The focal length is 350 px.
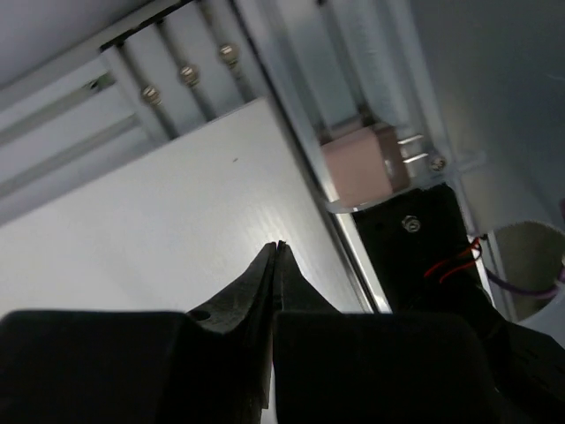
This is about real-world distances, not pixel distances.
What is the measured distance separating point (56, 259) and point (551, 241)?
368mm

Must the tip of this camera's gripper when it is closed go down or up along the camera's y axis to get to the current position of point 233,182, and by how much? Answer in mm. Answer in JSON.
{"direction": "up", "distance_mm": 37}

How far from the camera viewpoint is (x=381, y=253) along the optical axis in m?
0.25

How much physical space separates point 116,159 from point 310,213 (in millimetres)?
141

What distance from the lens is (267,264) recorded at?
0.382 ft

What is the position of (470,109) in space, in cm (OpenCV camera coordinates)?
(11.6, -6.4, 22.1)

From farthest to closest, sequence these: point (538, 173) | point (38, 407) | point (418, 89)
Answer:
point (538, 173), point (418, 89), point (38, 407)

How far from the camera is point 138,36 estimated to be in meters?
0.22

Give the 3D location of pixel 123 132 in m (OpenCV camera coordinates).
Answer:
(-0.114, -0.053, 0.235)

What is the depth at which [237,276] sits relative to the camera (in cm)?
26.3

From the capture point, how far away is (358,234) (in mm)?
247

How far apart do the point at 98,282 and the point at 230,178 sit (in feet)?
0.43

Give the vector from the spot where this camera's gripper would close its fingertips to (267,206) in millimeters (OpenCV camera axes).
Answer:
(-10, -21, 95)

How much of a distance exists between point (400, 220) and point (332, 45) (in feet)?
0.40

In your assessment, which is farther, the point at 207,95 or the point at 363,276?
the point at 363,276

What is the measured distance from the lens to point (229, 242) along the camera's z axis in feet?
0.83

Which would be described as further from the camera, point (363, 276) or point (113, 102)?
point (363, 276)

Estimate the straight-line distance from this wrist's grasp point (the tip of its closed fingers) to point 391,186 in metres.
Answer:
0.10

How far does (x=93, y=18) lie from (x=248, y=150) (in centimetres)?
11.8

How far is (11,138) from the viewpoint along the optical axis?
23.3 cm

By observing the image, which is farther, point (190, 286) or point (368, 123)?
point (190, 286)

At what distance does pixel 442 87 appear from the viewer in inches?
8.50

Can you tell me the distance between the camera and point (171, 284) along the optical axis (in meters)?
0.26

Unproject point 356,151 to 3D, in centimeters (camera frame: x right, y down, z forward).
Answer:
(3.9, -3.4, 20.3)

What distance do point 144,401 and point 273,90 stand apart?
21.5cm

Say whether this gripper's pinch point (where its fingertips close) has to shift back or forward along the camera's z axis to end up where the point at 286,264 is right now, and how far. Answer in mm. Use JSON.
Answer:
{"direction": "back", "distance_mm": 33}

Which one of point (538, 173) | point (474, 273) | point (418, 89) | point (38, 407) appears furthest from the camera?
point (474, 273)
